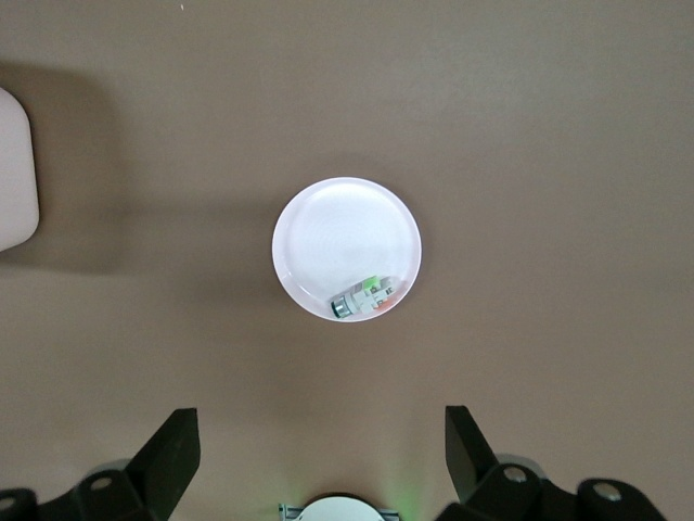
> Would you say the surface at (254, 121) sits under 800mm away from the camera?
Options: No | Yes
Yes
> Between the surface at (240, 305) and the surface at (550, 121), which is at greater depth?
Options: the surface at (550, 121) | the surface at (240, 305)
the surface at (240, 305)
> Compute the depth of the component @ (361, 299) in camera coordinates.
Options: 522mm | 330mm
522mm
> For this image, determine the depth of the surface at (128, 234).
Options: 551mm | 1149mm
551mm
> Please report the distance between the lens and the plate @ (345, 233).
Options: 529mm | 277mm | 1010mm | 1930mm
529mm
